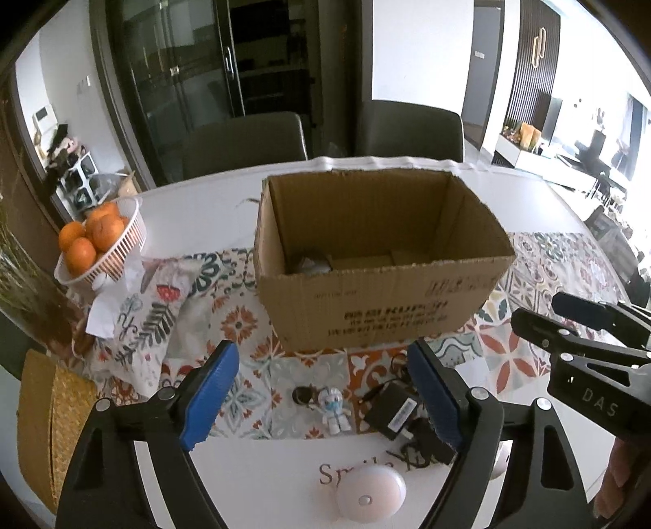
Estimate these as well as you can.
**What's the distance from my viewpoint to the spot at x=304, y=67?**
approx. 219.2 centimeters

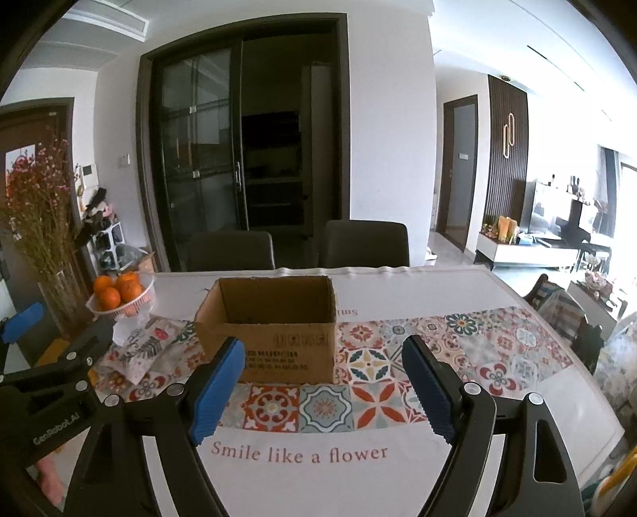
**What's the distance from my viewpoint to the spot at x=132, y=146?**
approx. 126.3 centimeters

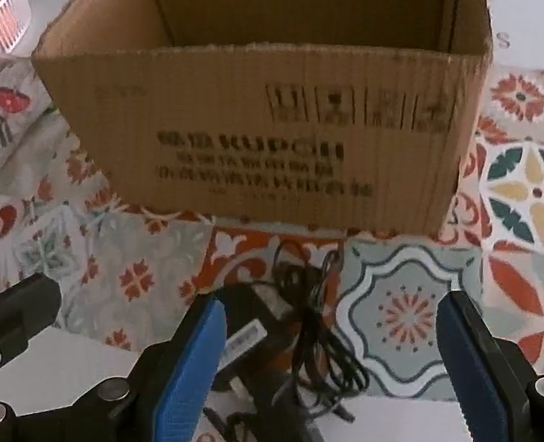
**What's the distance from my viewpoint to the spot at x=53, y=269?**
approx. 32.1 centimeters

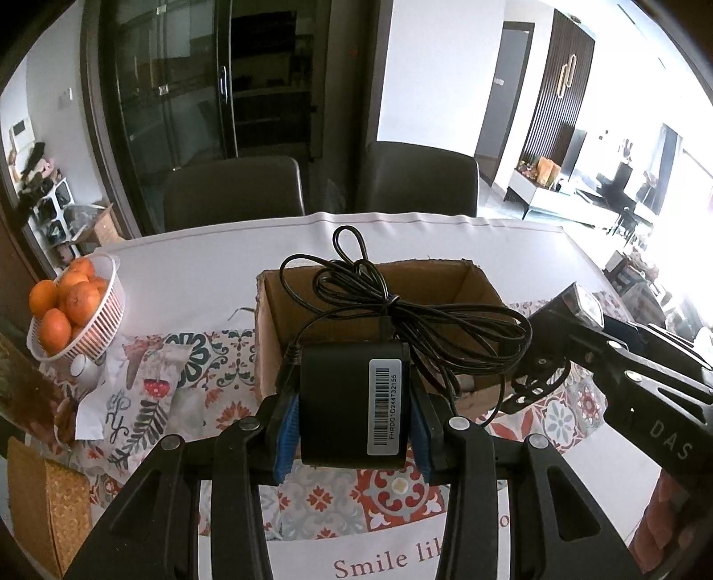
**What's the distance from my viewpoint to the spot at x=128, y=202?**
approx. 118.6 centimeters

